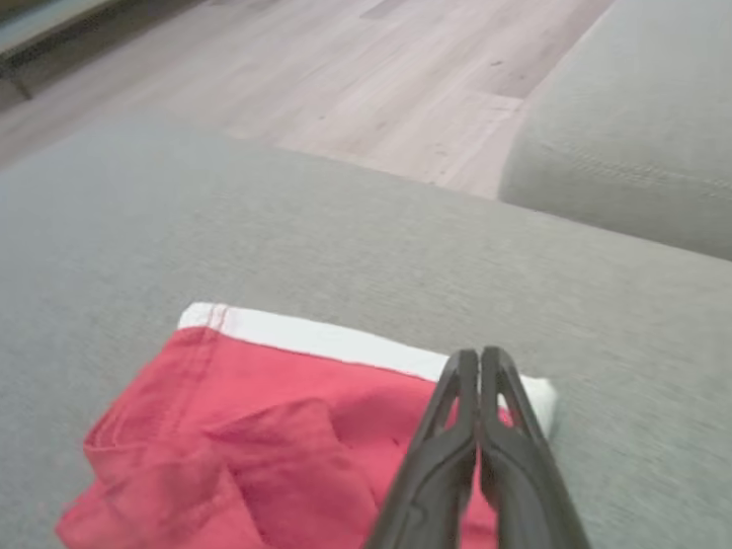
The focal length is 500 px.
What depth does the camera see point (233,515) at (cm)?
14.7 cm
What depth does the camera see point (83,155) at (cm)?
55.5 cm
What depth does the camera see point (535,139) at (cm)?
47.3 cm
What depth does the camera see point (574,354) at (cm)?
22.2 cm
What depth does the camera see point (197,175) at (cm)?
47.5 cm
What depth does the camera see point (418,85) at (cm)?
143.9 cm
